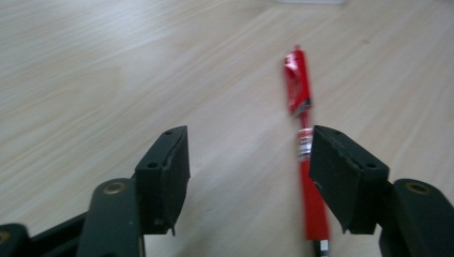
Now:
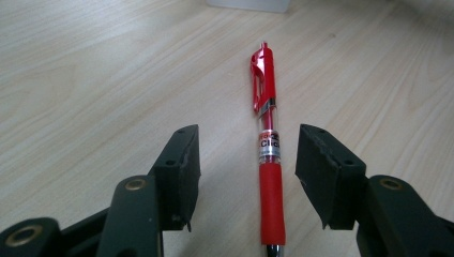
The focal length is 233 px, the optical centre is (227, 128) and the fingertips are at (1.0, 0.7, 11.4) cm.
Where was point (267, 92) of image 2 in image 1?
[301, 94]
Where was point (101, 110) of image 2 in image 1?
[145, 110]
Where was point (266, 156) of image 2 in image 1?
[304, 154]
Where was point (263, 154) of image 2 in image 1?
[302, 152]
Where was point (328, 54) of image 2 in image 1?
[363, 58]
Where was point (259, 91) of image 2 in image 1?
[294, 93]
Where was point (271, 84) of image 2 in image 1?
[305, 86]
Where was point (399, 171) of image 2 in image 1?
[442, 179]
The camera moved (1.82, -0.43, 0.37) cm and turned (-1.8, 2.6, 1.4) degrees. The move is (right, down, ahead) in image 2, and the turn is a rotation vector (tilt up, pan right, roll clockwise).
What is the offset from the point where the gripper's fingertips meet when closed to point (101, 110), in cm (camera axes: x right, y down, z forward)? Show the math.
In image 1: (145, 110)
Lens distortion: small
Without the rotation = (145, 110) rotated by (1.8, -2.6, -1.4) degrees = (132, 104)
Parallax in x = 132 - 101 = 31 px
Pixels from centre = 132 - 227 = -95 px
Depth = (focal length * move right - pixels from centre * move ahead) / parallax = (233 * 1.82 - (-95) * 0.37) / 31 = (424.06 - (-35.15)) / 31 = 459.21 / 31 = 14.8 cm
Right of the camera = (x - centre x) * depth / focal length = (101 - 227) * 14.8 / 233 = -8.0 cm
Down from the camera = (y - centre y) * depth / focal length = (110 - 128) * 14.8 / 233 = -1.1 cm
From the fingertips = (right, down, depth) - fingertips = (-8.0, -1.1, 14.8) - (1.0, 0.7, 11.4) = (-9.0, -1.8, 3.4) cm
Would closing now pinch that exact spot? no
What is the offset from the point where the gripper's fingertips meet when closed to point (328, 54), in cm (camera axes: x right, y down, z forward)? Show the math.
In image 1: (363, 58)
Lens distortion: small
Without the rotation = (363, 58) rotated by (1.8, -2.6, -1.4) degrees = (349, 49)
Parallax in x = 349 - 328 = 21 px
Pixels from centre = 349 - 227 = 122 px
Depth = (focal length * move right - pixels from centre * move ahead) / parallax = (233 * 1.82 - 122 * 0.37) / 21 = (424.06 - 45.14) / 21 = 378.92 / 21 = 18.0 cm
Right of the camera = (x - centre x) * depth / focal length = (328 - 227) * 18.0 / 233 = 7.8 cm
Down from the camera = (y - centre y) * depth / focal length = (54 - 128) * 18.0 / 233 = -5.7 cm
From the fingertips = (right, down, depth) - fingertips = (7.8, -5.7, 18.0) - (1.0, 0.7, 11.4) = (6.8, -6.4, 6.6) cm
Would closing now pinch that exact spot? no
